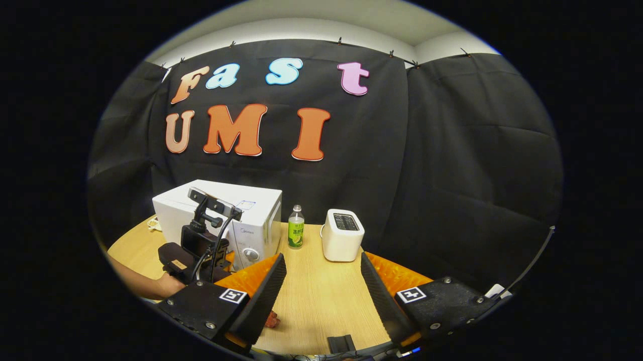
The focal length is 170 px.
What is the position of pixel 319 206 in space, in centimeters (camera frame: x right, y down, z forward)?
(-1.7, 13.4, 86.0)

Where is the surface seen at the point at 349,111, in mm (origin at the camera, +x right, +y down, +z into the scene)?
(139, -437, 757)

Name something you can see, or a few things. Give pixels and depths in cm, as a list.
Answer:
- green-labelled bottle (296, 233): 56.9 cm
- microwave (251, 220): 33.9 cm
- cream toaster (342, 234): 49.0 cm

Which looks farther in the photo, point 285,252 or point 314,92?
point 314,92

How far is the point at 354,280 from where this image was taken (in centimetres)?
43.3

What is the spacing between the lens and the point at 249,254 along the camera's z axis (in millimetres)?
346

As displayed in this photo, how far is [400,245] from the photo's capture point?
80.2 centimetres

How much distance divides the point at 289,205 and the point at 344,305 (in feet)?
2.04

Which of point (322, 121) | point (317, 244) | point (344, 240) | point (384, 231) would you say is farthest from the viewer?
point (384, 231)

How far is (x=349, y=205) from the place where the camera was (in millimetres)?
882

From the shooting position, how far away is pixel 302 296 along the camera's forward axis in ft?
1.15

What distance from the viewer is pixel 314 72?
2.215ft

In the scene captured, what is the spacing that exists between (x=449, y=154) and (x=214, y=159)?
47.41 inches

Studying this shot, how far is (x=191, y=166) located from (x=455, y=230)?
141.3cm

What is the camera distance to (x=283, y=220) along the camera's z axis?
0.85 metres

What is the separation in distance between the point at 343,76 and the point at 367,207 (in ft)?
2.87

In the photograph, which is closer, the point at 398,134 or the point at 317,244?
the point at 317,244

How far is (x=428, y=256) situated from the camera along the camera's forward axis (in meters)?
0.61
